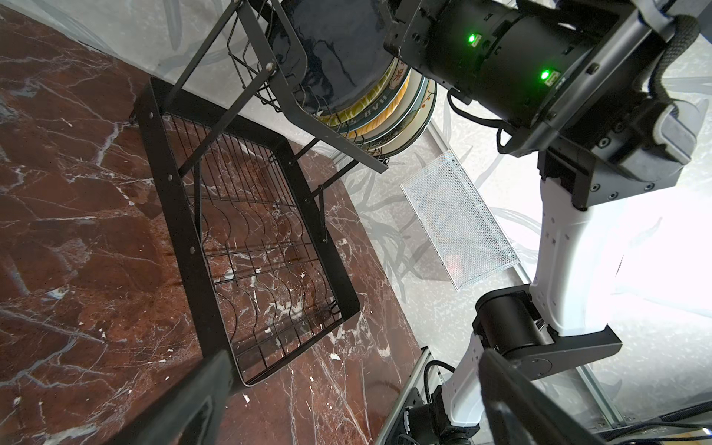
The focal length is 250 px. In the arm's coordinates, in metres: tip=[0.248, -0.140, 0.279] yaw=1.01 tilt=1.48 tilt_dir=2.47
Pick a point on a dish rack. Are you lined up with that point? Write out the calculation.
Dish rack: at (184, 247)
Going straight down, the gripper lands: below the picture
Gap right in the picture ~ -0.055 m
Gap up in the picture ~ 0.178 m
Picture right, in the arm's axes = (cos(yaw), sin(yaw)) = (cos(1.01), sin(1.01)) = (0.532, 0.847)
Picture up, in the arm's axes = (-sin(yaw), cos(yaw)) = (-0.847, 0.532)
Move = gap right * picture right + gap up * picture up = -0.055 * (0.532, 0.847) + 0.178 * (-0.847, 0.532) = (-0.180, 0.048) m
Target = tip + move = (0.248, -0.140) + (-0.180, 0.048) = (0.068, -0.092) m
Length of the move = sqrt((-0.180)**2 + 0.048**2) = 0.186 m
Lined up (within 0.02 m)? 0.186 >= 0.02, so no
